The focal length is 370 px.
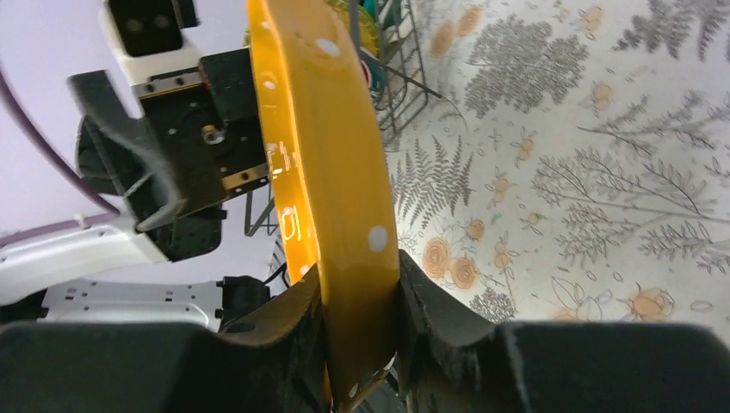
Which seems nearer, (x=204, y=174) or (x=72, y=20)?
(x=204, y=174)

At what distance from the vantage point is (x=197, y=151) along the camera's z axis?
0.255 metres

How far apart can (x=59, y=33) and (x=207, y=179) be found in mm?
613

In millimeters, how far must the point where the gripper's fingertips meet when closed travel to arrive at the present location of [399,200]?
289

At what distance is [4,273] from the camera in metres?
0.354

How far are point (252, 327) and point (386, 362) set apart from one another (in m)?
0.049

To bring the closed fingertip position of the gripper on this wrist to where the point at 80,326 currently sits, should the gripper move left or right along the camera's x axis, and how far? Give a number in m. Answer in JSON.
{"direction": "left", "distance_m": 0.025}

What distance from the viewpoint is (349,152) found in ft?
0.298

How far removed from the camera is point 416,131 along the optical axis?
1.392 ft

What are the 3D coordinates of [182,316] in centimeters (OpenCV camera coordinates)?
(-24.2, 13.7, 48.2)

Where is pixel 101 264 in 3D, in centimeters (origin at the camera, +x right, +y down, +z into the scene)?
(-27.3, 5.5, 37.7)

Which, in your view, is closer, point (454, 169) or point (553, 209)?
point (553, 209)

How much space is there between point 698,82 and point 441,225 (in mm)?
213

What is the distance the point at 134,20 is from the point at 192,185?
116mm

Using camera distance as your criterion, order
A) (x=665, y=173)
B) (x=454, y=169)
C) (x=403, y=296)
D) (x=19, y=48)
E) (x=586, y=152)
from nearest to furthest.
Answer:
(x=403, y=296)
(x=665, y=173)
(x=586, y=152)
(x=454, y=169)
(x=19, y=48)

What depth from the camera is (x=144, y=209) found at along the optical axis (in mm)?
228

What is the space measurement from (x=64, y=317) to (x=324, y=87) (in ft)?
1.623

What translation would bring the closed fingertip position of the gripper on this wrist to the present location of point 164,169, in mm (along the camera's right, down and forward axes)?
(-98, -38, 31)

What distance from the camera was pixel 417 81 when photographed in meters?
0.435

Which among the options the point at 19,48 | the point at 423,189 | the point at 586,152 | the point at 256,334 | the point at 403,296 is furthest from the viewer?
the point at 19,48

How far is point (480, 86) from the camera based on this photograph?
0.341 meters

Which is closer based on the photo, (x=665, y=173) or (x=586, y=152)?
(x=665, y=173)

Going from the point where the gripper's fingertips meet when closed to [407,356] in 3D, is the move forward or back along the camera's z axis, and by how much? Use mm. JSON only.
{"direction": "back", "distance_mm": 54}

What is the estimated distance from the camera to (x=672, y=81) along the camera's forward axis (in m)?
0.205

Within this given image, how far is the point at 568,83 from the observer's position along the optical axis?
26.2 centimetres

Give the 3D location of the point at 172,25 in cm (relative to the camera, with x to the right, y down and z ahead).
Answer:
(-13.8, -13.0, 25.9)
